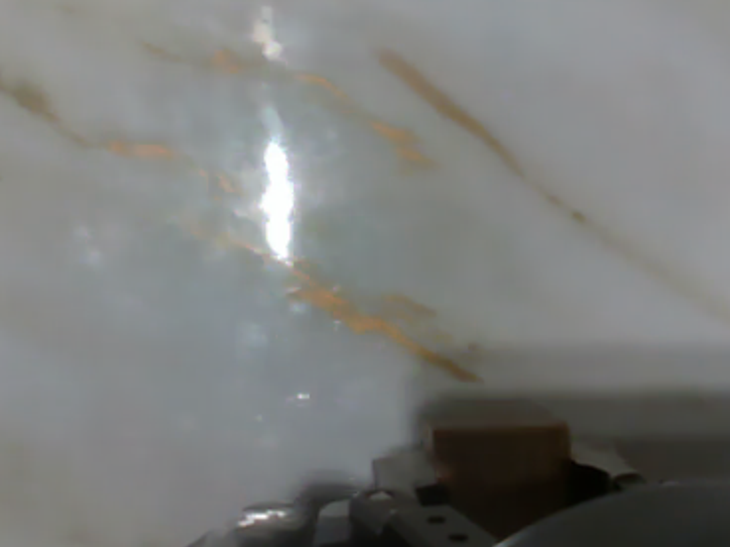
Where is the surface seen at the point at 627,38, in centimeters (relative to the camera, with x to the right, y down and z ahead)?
(7.2, -6.5, 25.1)

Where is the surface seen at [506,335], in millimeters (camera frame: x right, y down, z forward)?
(39, 17, 247)

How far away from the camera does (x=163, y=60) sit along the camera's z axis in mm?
247

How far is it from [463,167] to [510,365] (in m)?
0.06

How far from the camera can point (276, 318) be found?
0.805ft

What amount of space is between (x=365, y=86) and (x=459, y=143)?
0.099 feet

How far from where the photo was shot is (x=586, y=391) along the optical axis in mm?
247

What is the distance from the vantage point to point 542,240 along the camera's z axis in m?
0.25

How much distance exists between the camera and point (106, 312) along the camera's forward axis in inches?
9.61

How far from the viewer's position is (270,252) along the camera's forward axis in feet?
0.81

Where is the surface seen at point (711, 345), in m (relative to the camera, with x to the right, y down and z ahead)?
(0.094, 0.020, 0.249)

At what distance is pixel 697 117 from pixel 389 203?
0.09 m

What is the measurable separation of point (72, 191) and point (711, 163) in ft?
0.58

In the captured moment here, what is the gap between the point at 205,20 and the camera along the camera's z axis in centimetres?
24.7

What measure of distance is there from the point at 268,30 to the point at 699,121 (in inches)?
4.77

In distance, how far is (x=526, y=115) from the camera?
0.25 metres

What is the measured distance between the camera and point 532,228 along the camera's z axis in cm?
24.8

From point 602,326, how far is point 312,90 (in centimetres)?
10.3
